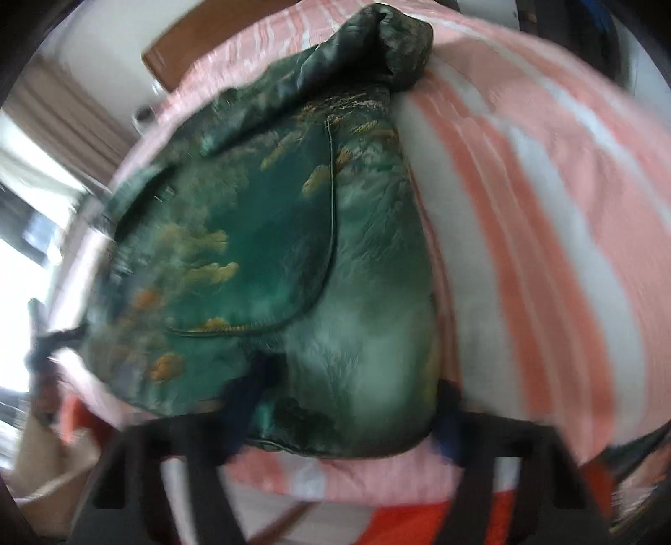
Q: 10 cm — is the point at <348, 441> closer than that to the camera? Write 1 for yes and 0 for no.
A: 1
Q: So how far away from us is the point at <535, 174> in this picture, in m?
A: about 0.116 m
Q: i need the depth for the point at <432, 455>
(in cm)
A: about 8.4 cm
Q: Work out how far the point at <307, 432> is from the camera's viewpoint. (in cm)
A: about 8.4 cm
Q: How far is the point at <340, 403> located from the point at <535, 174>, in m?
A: about 0.171 m
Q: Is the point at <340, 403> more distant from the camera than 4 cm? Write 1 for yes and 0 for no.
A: 1
